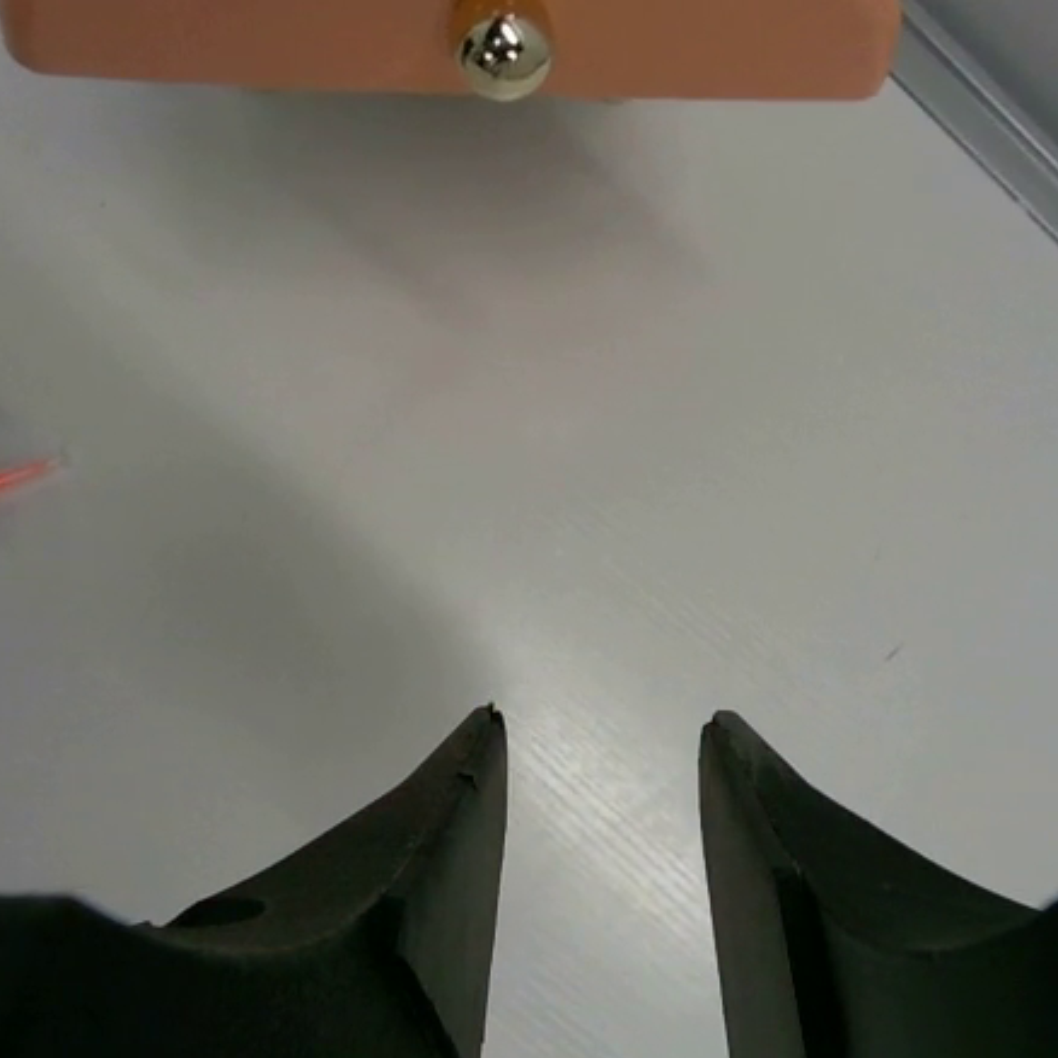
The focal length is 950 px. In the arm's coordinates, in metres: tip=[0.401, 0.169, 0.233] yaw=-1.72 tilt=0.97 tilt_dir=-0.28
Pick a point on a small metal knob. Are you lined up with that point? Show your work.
Small metal knob: pixel (503, 49)
Going straight down, the gripper lands at: (498, 705)
Offset right in the picture ~ -0.013 m
Offset up in the picture ~ 0.143 m
Picture right, in the arm's axes = (cos(yaw), sin(yaw)) = (cos(-1.72), sin(-1.72)) = (-0.149, -0.989)
Picture up, in the arm's axes = (-sin(yaw), cos(yaw)) = (0.989, -0.149)
Move = offset right * picture right + offset up * picture up = -0.013 * (-0.149, -0.989) + 0.143 * (0.989, -0.149) = (0.143, -0.008) m
Target = tip + move = (0.401, 0.169) + (0.143, -0.008) = (0.544, 0.161) m
Length of the move = sqrt(0.143**2 + (-0.008)**2) = 0.143 m
Lined up (within 0.02 m)? 0.143 >= 0.02, so no
